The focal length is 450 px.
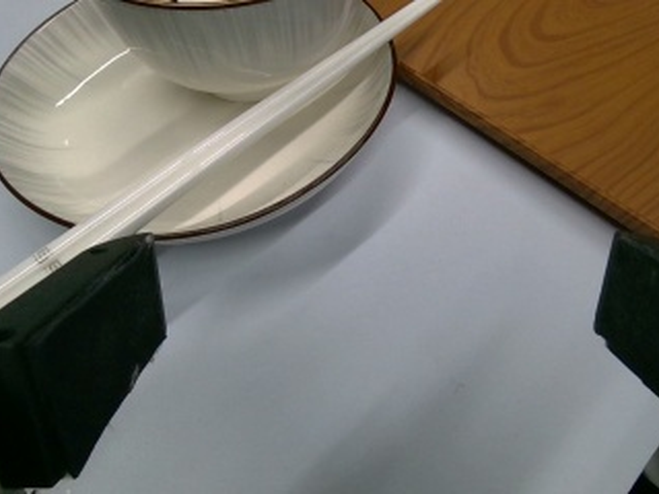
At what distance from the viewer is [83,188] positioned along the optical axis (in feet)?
0.654

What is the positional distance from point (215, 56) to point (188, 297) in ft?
0.303

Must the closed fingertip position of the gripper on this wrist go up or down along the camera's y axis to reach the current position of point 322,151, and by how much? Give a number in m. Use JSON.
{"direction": "up", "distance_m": 0.051}

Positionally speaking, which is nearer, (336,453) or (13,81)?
(336,453)

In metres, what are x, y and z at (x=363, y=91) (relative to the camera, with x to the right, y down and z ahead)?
(0.016, -0.073, 0.211)

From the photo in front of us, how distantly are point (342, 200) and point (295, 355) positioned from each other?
0.071m

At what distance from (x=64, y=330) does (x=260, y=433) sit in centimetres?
10.1

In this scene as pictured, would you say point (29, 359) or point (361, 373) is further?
point (361, 373)

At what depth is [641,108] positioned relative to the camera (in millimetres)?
209

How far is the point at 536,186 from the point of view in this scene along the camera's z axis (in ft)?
0.642

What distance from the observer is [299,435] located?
15.0 cm

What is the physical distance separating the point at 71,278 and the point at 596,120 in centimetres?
22.5

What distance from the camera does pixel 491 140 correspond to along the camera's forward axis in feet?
0.692

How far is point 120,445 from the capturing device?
0.152 m

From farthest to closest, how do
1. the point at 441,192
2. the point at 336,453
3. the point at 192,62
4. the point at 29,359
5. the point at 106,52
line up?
the point at 106,52 > the point at 441,192 > the point at 192,62 > the point at 336,453 > the point at 29,359

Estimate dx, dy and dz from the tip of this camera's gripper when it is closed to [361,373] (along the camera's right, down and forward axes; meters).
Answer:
(-0.003, 0.038, 0.046)

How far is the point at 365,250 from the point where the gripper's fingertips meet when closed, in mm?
72

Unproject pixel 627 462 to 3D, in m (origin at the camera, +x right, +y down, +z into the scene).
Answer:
(0.095, 0.069, 0.138)

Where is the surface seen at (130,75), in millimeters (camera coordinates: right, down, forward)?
(-105, -91, 240)

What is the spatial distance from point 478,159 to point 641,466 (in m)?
0.134

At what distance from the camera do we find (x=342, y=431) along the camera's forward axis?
149 millimetres

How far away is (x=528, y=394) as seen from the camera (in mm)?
151

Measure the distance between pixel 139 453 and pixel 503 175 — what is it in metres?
0.181

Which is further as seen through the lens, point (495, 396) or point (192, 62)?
point (192, 62)

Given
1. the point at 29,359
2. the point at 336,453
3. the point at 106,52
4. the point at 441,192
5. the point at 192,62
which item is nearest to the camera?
the point at 29,359

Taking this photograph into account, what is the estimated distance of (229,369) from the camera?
163 mm

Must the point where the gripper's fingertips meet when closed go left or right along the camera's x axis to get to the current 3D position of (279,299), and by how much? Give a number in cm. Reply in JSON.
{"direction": "left", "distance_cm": 3.4}
